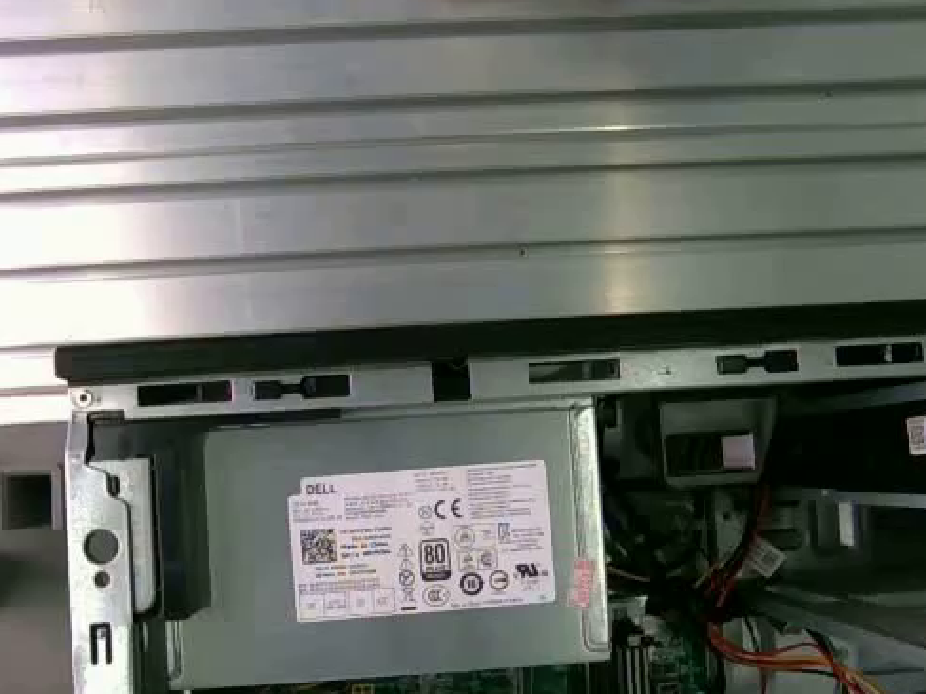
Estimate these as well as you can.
Q: Confirm or deny: the power supply at (394, 552) is wider than 3.7 centimetres. Write 1 for yes and 0 for no.
A: 1
Q: Could you estimate how far the power supply at (394, 552) is from the camera?
A: 22.3 centimetres.
Q: how long is the thing, the power supply at (394, 552)
A: 11.7 centimetres.
